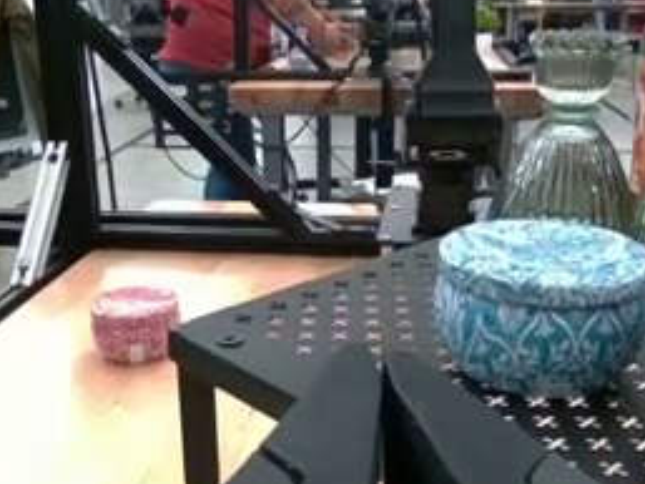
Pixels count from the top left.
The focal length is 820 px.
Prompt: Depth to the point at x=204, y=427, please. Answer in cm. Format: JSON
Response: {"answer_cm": 28.3}

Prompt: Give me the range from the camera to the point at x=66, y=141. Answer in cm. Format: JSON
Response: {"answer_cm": 76.0}

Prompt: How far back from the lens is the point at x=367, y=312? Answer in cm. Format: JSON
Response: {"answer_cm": 28.1}

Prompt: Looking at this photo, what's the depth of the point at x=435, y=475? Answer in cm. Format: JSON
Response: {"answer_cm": 8.1}

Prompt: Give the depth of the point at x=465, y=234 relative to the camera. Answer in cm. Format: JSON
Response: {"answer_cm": 24.9}

